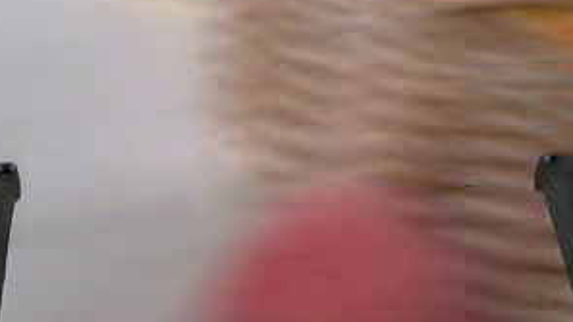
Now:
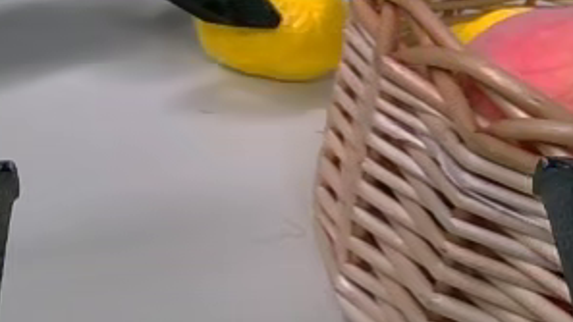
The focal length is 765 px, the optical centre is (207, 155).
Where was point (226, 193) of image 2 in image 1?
[126, 62]
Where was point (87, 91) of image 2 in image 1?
out of view
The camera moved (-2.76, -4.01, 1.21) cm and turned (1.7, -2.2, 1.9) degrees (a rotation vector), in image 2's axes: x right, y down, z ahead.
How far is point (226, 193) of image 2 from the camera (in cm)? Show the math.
In image 1: (126, 62)
Lens distortion: small
Without the rotation = (126, 62) rotated by (-1.7, 2.2, -1.9) degrees = (153, 87)
Parallax in y = 87 - 193 = -106 px
Pixels from centre = 87 - 155 = -68 px
Depth = (focal length * move down - pixels from centre * move ahead) / parallax = (765 * (-4.01) - (-68) * 1.21) / (-106) = (-3067.65 - (-82.28)) / (-106) = -2985.37 / (-106) = 28.2 cm
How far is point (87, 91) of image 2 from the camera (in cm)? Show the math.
In image 1: out of view, so can't triangulate
Estimated depth ~ 33.2 cm
